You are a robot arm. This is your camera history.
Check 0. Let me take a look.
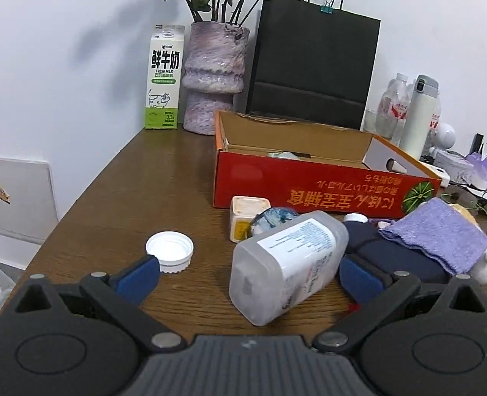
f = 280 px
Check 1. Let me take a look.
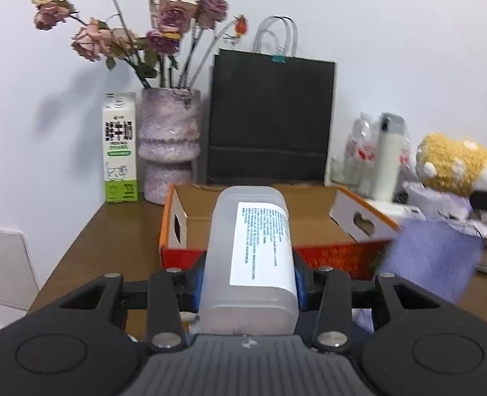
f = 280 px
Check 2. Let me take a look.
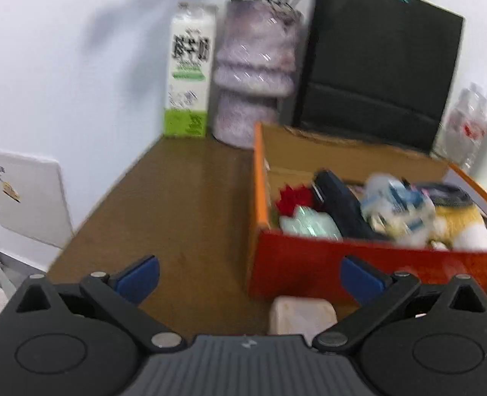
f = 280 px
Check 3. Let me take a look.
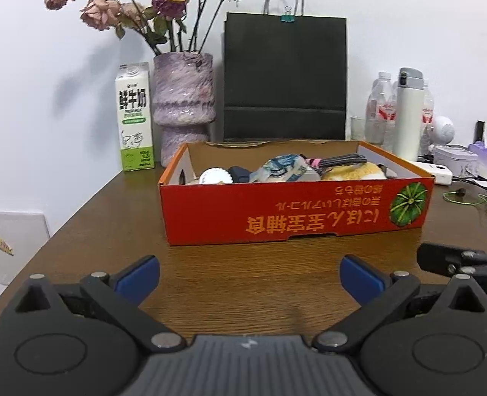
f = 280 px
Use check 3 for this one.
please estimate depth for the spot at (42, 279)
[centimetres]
7.8 centimeters
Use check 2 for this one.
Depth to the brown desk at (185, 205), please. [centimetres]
30.8 centimeters
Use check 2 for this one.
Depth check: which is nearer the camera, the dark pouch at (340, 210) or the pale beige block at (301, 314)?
The pale beige block
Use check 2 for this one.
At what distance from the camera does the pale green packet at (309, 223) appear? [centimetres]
22.1 centimeters
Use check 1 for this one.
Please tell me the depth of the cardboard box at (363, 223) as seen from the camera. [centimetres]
45.7 centimeters
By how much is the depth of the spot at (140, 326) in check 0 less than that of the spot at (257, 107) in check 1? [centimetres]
48.5 centimeters
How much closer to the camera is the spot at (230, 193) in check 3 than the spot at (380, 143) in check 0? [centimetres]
23.7 centimeters
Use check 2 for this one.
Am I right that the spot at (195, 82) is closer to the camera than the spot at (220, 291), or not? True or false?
False
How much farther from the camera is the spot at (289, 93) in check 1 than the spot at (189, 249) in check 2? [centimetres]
29.7 centimeters
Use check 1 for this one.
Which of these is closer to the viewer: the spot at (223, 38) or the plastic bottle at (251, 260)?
The plastic bottle at (251, 260)
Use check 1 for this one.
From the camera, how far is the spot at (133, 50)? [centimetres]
45.8 centimeters
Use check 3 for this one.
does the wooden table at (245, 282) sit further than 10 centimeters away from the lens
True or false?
True
